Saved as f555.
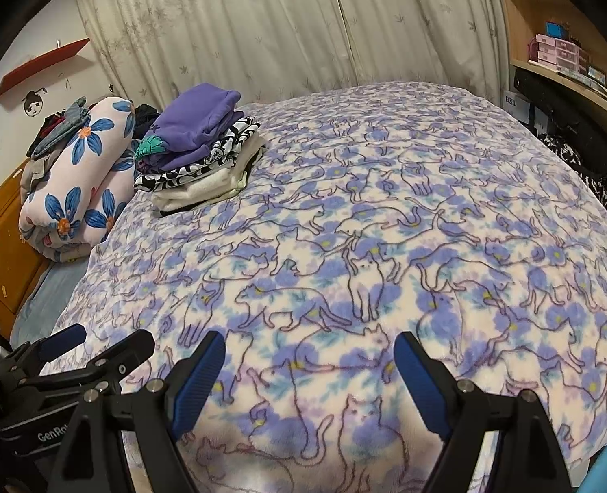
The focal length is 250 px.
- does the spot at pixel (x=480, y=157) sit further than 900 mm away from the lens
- No.
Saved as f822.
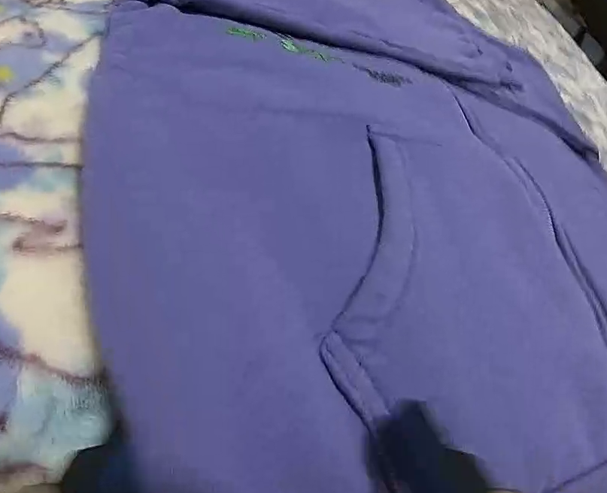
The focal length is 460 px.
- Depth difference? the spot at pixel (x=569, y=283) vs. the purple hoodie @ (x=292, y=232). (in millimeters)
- Roughly 53 mm.
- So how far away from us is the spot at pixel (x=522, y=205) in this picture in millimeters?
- Roughly 244 mm.
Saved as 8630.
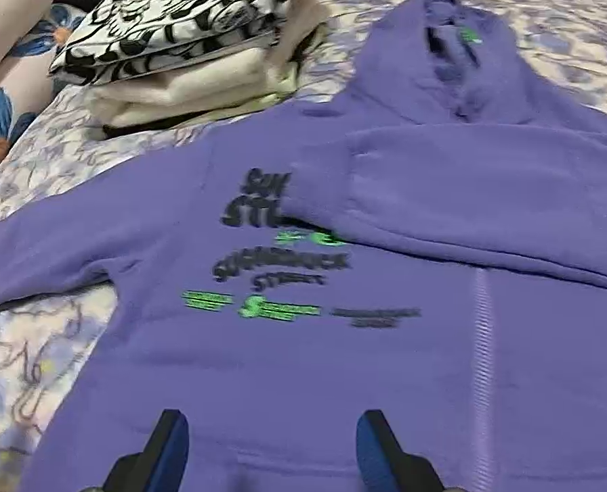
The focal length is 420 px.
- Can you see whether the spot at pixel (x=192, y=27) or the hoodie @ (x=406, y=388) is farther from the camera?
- The spot at pixel (x=192, y=27).
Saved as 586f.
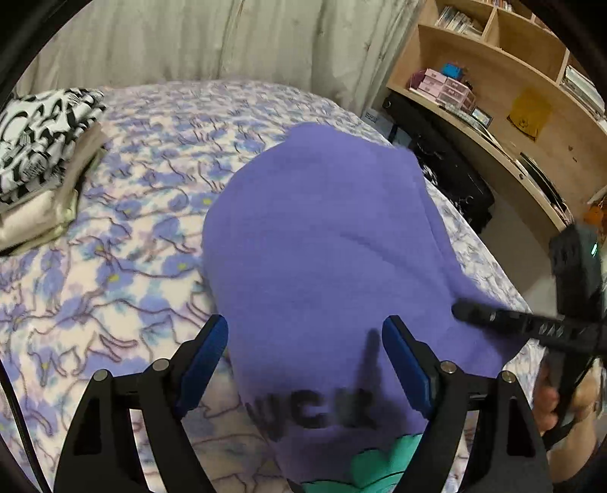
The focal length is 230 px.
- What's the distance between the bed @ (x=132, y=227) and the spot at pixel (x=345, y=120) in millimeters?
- Roughly 836 mm.
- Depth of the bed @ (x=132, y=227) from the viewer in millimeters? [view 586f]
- Roughly 250 mm.
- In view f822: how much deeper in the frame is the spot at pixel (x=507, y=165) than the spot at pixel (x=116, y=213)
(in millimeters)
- Roughly 136 mm.
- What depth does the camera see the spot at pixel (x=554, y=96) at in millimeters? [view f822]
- Roughly 496 mm.
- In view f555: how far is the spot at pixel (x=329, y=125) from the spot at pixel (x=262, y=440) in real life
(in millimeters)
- Roughly 787 mm.
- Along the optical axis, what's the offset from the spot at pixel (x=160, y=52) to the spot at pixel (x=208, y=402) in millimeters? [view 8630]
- Roughly -220 mm.
